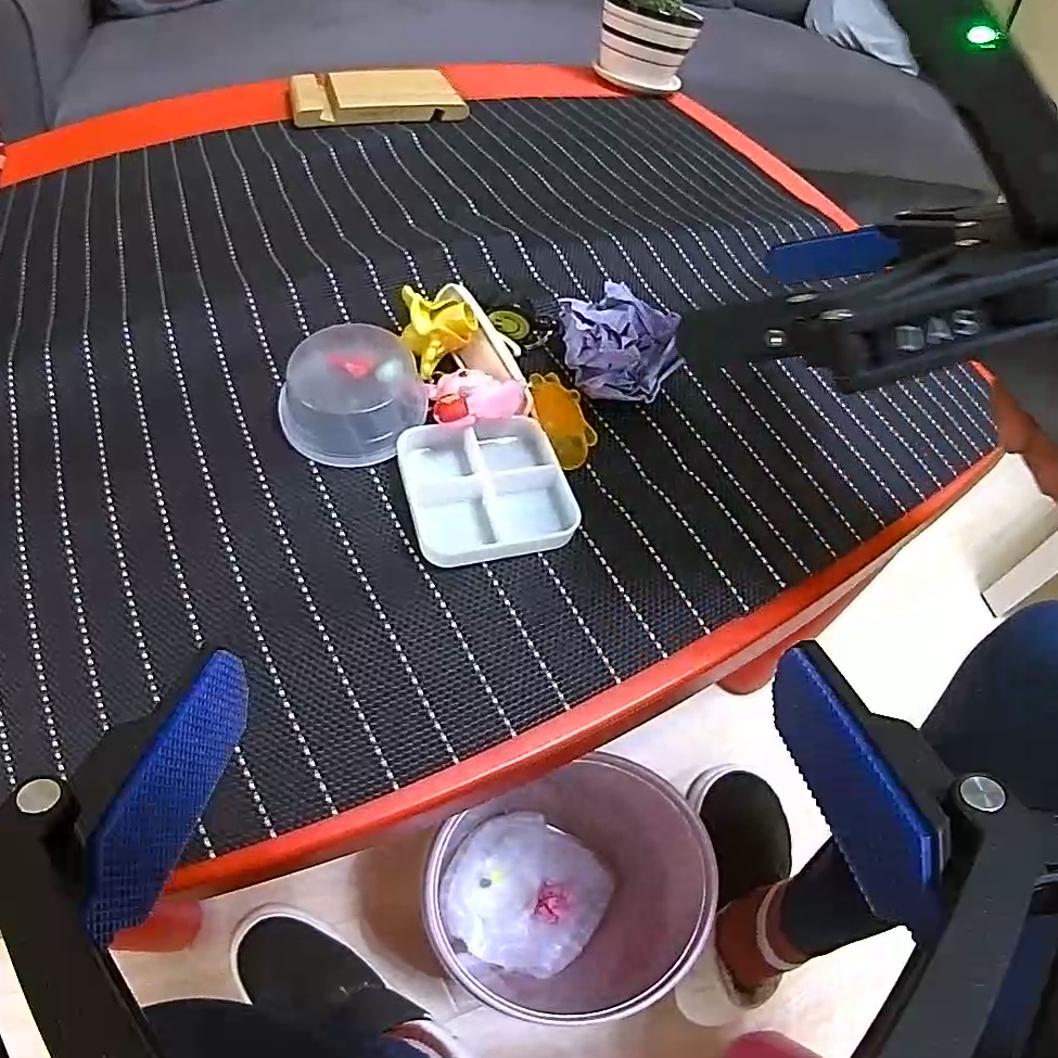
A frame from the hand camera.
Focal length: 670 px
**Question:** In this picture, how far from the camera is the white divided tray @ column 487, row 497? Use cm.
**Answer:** 23.5

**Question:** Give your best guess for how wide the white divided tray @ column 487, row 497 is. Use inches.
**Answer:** 2.2

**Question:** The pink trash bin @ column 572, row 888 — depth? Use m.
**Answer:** 0.535

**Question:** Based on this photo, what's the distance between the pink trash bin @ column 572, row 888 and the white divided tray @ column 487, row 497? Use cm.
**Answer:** 48.8

